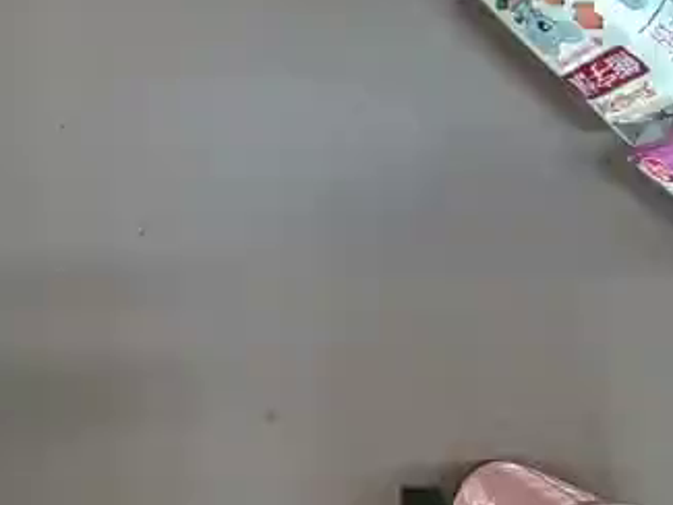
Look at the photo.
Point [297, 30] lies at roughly 23.9 in from the camera.
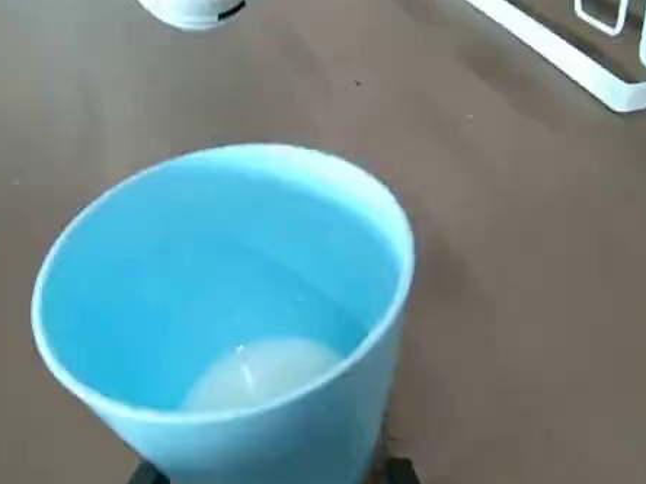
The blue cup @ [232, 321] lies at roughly 6.5 in from the camera.
